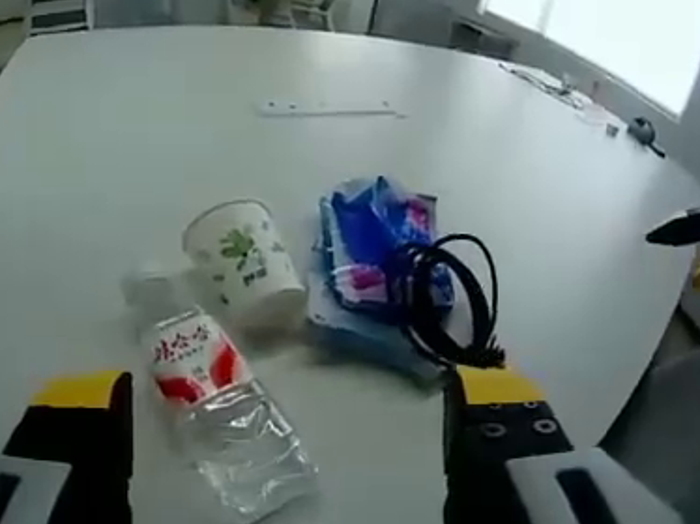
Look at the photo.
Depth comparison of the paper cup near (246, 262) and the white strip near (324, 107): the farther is the white strip.
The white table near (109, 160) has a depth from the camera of 0.375 m.
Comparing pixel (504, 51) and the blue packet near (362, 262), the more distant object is pixel (504, 51).
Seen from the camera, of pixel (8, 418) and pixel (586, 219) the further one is pixel (586, 219).
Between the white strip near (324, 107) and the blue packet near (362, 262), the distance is 0.384 m.
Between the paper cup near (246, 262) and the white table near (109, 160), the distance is 0.262 m.
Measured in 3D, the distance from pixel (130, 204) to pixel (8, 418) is 0.235 m.
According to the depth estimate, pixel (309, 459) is 0.224 m from the camera.
